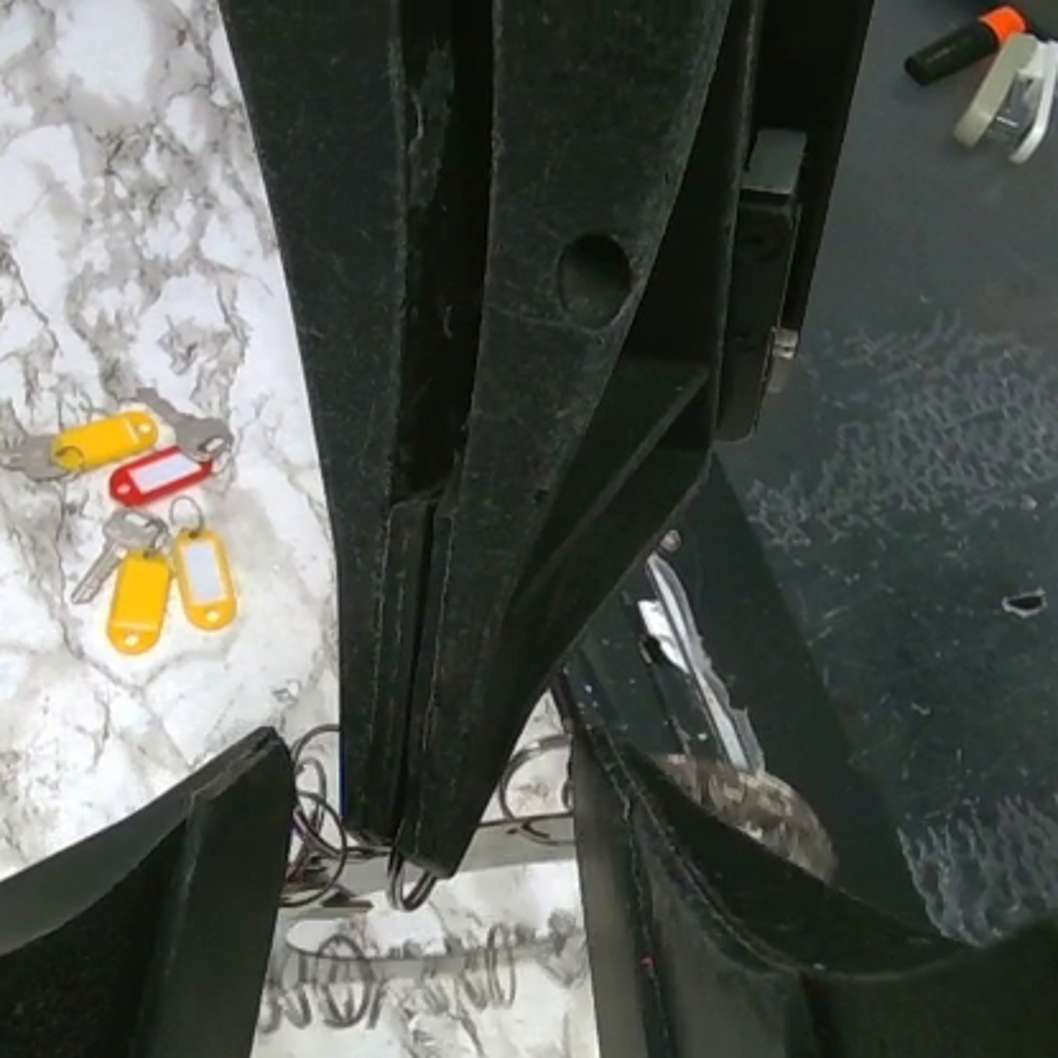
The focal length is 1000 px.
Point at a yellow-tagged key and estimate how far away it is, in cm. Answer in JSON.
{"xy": [146, 572], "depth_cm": 43.9}
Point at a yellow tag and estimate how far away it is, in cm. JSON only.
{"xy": [123, 434], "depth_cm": 46.7}
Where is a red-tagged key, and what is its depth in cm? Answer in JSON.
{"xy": [156, 472], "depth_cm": 46.2}
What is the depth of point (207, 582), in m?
0.444
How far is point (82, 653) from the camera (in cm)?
42.2
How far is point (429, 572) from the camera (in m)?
0.122
